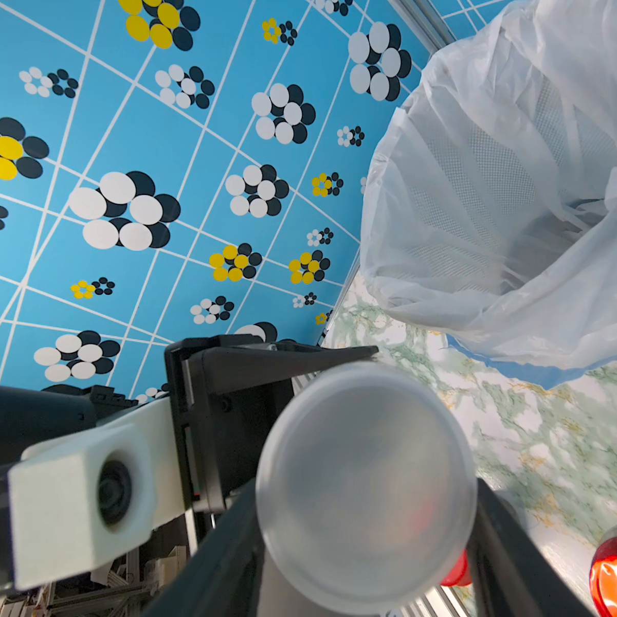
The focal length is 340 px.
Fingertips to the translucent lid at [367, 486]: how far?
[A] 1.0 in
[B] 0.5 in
[B]
